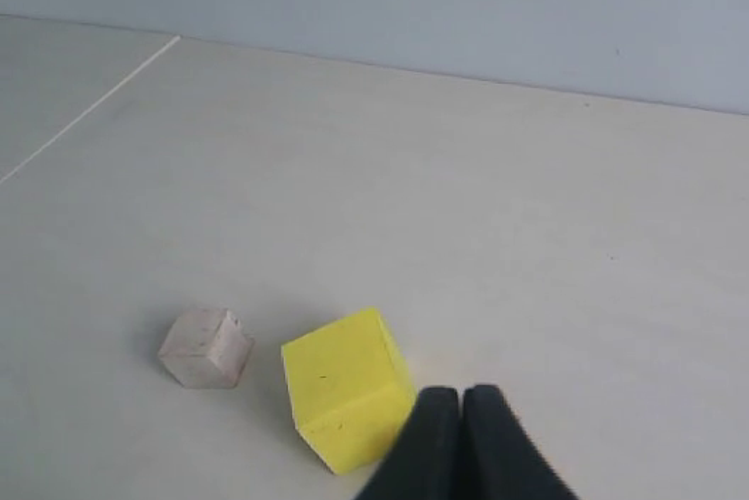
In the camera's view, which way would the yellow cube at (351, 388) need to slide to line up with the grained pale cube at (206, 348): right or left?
left
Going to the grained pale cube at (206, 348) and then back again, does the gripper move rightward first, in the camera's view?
no
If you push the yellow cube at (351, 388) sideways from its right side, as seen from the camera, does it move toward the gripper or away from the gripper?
away from the gripper
